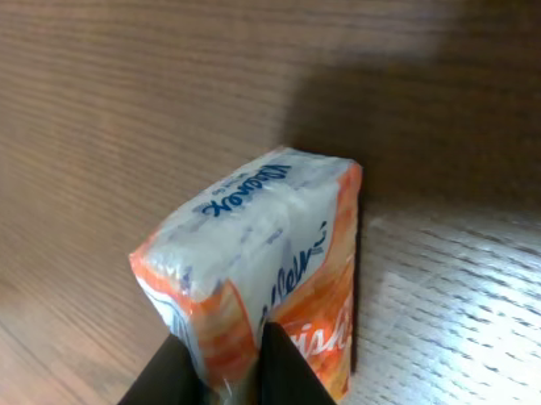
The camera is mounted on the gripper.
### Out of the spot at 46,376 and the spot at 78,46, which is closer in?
spot at 78,46

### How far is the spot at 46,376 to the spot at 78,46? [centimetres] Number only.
26.2

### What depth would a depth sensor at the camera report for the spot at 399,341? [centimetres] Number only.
11.7

